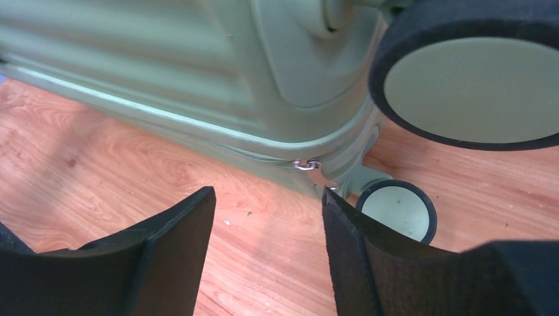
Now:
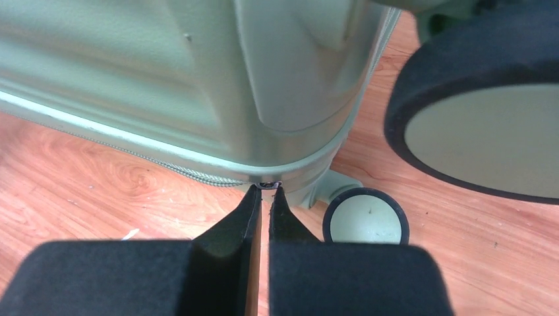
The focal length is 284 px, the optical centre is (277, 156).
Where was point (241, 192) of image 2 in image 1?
[268, 181]
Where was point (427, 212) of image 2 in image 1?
[437, 196]
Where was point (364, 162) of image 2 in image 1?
[378, 152]
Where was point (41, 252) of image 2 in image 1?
on the gripper
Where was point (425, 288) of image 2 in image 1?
on the gripper
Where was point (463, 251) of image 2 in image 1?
[472, 231]
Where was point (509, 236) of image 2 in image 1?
[520, 218]
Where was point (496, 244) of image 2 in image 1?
[507, 225]
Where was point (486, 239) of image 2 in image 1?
[496, 221]
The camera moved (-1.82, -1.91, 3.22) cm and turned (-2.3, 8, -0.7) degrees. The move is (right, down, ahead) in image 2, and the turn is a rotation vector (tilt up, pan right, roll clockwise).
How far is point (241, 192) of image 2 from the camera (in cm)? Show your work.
Same point in image 1: (268, 181)
Lens distortion: small
Without the rotation = (268, 181) rotated by (2.3, -8, 0.7) degrees = (228, 169)
Disparity in y = 169 − 192 = -23 px
Pixels from centre = 169 − 156 = 13 px
Depth = (focal length × move down − pixels from centre × move ahead) / disparity = (284 × (-1.91) − 13 × 3.22) / (-23) = (-542.44 − 41.86) / (-23) = -584.3 / (-23) = 25.4 cm
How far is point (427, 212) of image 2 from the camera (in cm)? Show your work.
Same point in image 1: (437, 196)
Lens distortion: small
Without the rotation = (437, 196) rotated by (2.3, -8, 0.7) degrees = (387, 184)
Disparity in x = 387 − 427 = -40 px
Pixels from centre = 387 − 277 = 110 px
Depth = (focal length × move right − pixels from centre × move ahead) / disparity = (284 × (-1.82) − 110 × 3.22) / (-40) = (-516.88 − 354.2) / (-40) = -871.08 / (-40) = 21.8 cm
